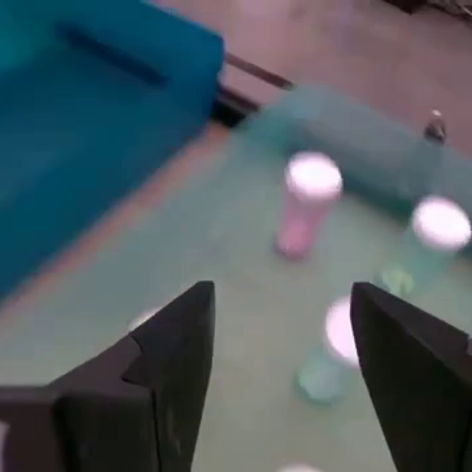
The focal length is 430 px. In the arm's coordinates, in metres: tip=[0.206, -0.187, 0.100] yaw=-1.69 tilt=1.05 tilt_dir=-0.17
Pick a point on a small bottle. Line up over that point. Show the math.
Small bottle: pixel (312, 172)
Where the gripper would land: (243, 435)
Gap right in the picture ≈ 0.029 m
Gap up in the picture ≈ 0.112 m
Picture right, in the arm's axes = (cos(yaw), sin(yaw)) = (cos(-1.69), sin(-1.69)) = (-0.119, -0.993)
Picture up, in the arm's axes = (-sin(yaw), cos(yaw)) = (0.993, -0.119)
Move = gap right × picture right + gap up × picture up = 0.029 × (-0.119, -0.993) + 0.112 × (0.993, -0.119) = (0.108, -0.042) m
Goal = tip + move = (0.206, -0.187) + (0.108, -0.042) = (0.314, -0.229) m
Distance to move = √(0.108² + (-0.042)²) = 0.116 m
Lined up to begin with (within 0.02 m)? 0.116 ≥ 0.02, so no
